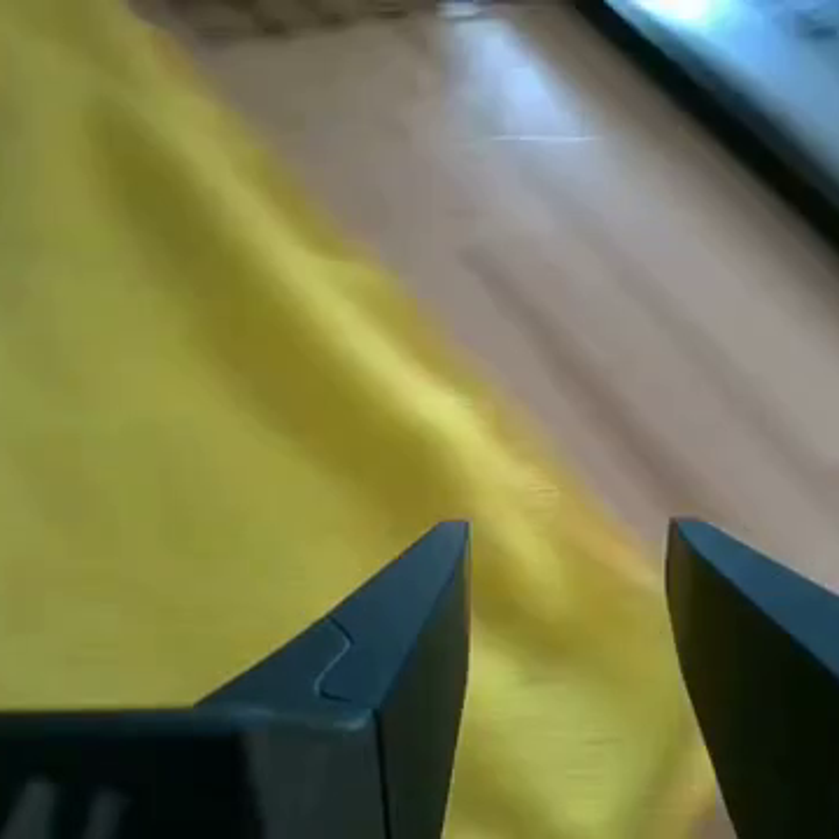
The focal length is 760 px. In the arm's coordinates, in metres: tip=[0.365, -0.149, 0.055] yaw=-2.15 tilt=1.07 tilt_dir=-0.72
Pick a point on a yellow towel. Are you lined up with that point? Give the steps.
Yellow towel: at (24, 399)
Going straight down, the gripper lands at: (471, 705)
Offset right in the picture ≈ -0.108 m
Offset up in the picture ≈ 0.058 m
Picture right, in the arm's axes = (cos(yaw), sin(yaw)) = (cos(-2.15), sin(-2.15)) = (-0.547, -0.837)
Picture up, in the arm's axes = (-sin(yaw), cos(yaw)) = (0.837, -0.547)
Move = offset right * picture right + offset up * picture up = -0.108 * (-0.547, -0.837) + 0.058 * (0.837, -0.547) = (0.108, 0.059) m
Goal = tip + move = (0.365, -0.149) + (0.108, 0.059) = (0.473, -0.090) m
Distance to move = sqrt(0.108^2 + 0.059^2) = 0.123 m
Lined up (within 0.02 m)? 0.123 >= 0.02, so no
